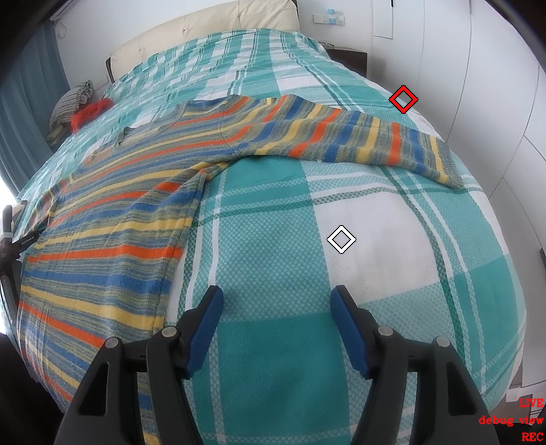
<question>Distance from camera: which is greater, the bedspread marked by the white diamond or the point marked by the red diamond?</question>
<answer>The point marked by the red diamond</answer>
